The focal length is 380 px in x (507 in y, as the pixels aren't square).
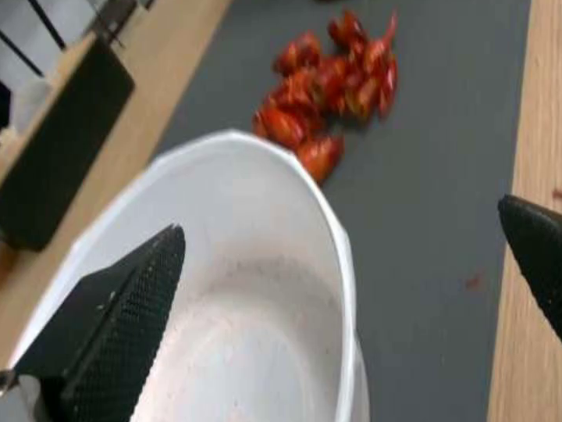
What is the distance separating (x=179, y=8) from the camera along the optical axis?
0.601 m

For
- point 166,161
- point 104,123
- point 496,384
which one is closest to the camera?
point 496,384

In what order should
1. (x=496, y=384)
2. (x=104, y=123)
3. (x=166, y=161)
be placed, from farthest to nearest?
(x=104, y=123) > (x=166, y=161) > (x=496, y=384)

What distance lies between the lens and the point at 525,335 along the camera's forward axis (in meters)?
0.214

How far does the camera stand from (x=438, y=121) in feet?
0.983

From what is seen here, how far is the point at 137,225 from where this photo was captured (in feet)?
0.934

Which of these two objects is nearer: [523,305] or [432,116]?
[523,305]

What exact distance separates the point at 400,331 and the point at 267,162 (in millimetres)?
118

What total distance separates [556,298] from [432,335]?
0.161 meters

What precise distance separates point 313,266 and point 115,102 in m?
0.397

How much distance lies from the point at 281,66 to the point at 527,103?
0.224 meters

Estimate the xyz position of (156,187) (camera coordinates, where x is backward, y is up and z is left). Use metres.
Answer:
(-0.278, 0.013, 0.088)

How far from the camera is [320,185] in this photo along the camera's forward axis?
326 millimetres

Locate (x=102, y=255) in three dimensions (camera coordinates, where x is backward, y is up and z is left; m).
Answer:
(-0.280, -0.023, 0.125)

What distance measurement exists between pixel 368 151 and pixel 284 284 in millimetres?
109

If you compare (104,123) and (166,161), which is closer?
(166,161)

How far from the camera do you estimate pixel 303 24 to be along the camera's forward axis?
1.432 feet

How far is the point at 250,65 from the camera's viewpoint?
449 mm

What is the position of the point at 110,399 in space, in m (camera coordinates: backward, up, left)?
(-0.077, -0.027, 0.033)

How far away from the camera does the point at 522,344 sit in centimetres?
21.3

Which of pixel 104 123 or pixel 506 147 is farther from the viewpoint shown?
pixel 104 123

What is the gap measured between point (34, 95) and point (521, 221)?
1.859 ft

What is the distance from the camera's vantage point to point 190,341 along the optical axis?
12.23 inches
